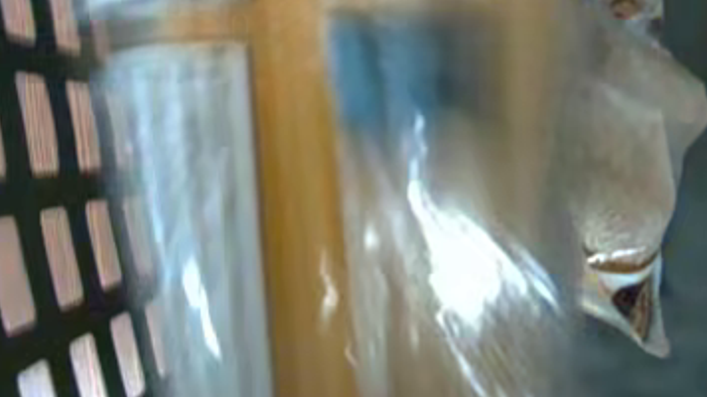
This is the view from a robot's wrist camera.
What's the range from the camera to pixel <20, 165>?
The depth is 168 mm.

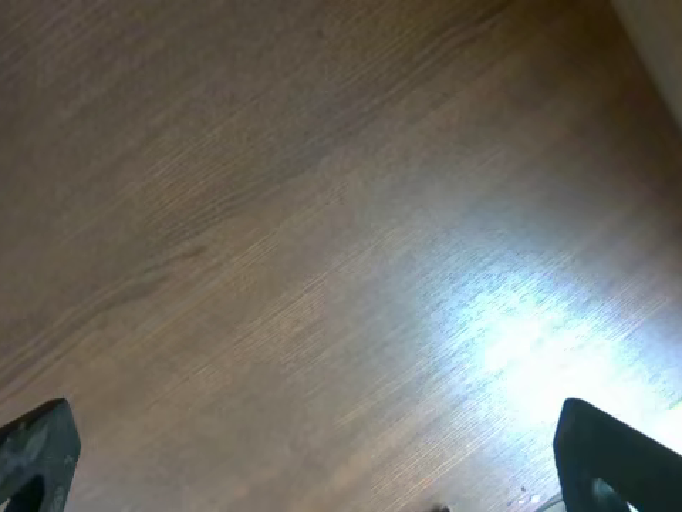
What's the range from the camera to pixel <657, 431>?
The depth is 452 mm.

